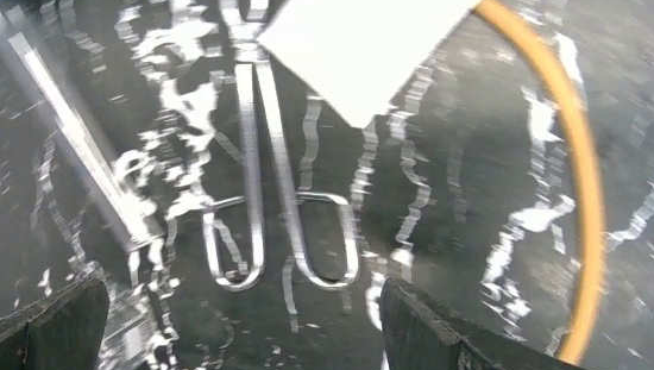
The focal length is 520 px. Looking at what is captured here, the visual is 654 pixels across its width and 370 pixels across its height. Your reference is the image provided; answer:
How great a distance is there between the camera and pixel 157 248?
0.890 feet

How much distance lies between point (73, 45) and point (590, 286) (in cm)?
27.3

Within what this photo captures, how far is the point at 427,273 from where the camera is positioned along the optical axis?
23.8cm

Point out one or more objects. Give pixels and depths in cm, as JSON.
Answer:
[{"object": "white card", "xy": [382, 11], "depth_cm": 22.3}]

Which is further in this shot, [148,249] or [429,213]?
[148,249]

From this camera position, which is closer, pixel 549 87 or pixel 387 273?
pixel 549 87

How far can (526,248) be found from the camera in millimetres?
226

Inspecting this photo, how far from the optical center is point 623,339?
222mm

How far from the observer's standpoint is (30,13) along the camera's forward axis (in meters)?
0.27

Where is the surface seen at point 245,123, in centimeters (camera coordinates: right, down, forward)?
(-4.0, -3.0, 24.9)

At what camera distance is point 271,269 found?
0.26 m

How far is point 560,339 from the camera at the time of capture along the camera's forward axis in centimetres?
22.7

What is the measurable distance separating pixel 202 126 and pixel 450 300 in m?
0.14

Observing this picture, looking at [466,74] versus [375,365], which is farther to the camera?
[375,365]

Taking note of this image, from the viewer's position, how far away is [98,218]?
0.28 metres

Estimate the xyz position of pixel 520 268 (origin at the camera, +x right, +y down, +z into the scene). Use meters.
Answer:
(0.082, 0.036, 0.228)

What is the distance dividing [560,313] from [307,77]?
149 mm
